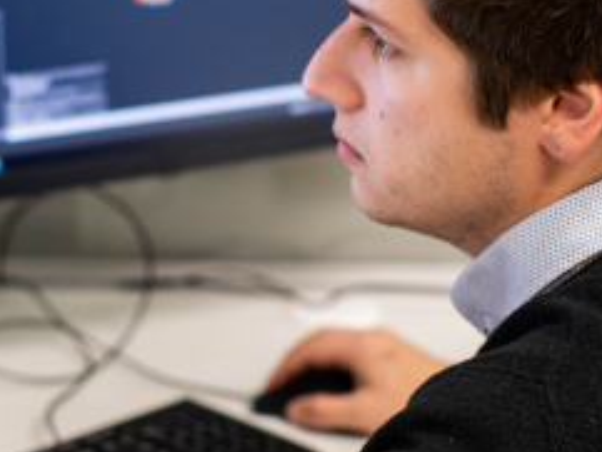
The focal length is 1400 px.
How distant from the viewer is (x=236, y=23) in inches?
51.6

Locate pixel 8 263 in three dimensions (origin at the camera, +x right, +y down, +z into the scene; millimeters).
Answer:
(-317, 41, 1502)

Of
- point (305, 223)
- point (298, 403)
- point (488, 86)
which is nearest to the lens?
point (488, 86)

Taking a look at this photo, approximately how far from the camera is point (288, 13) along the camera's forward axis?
4.37ft

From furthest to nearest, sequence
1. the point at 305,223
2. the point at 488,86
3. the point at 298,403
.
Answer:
the point at 305,223 > the point at 298,403 > the point at 488,86

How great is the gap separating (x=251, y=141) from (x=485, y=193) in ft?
1.65

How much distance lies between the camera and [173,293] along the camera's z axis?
1445 millimetres

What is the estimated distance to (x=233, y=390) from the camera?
1238mm

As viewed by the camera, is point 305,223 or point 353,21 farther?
point 305,223

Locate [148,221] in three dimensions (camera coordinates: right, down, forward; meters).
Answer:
(-0.17, -0.01, 1.53)

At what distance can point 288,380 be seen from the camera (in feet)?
4.00

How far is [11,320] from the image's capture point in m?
1.36

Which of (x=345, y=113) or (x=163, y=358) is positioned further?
(x=163, y=358)

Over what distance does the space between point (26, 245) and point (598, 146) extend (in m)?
0.82

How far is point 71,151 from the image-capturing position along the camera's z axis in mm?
1256

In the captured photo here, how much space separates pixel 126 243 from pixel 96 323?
0.61 ft

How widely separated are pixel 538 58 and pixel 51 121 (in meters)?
0.56

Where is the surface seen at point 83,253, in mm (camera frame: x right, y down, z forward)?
(-240, 30, 1532)

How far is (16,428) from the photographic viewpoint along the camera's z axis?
1.15m

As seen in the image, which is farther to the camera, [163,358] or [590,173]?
[163,358]

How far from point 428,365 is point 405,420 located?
1.67 feet

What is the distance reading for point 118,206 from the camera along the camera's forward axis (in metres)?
1.52

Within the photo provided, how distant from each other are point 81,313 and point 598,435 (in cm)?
80
